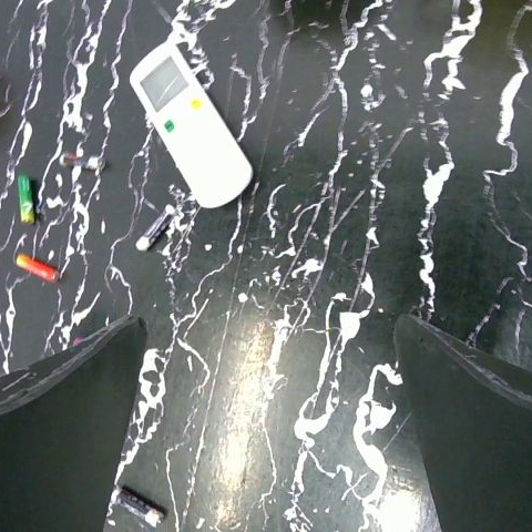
If you want to line up with the red-orange battery at x=39, y=268, is it a left or a right move?

left

How much do the fingers need to go left or right to get in line with the green-tipped battery at x=23, y=182? Measure in centimetres. Leave out the unit. Count right as positive.

-22.7

Does the white remote control at x=213, y=165 lie closer than 14 cm to the tips of the claw?

no

How far does the hand have to reach forward to get level with the green-tipped battery at x=23, y=182? Measure in centimetres. Leave out the unit.

23.4

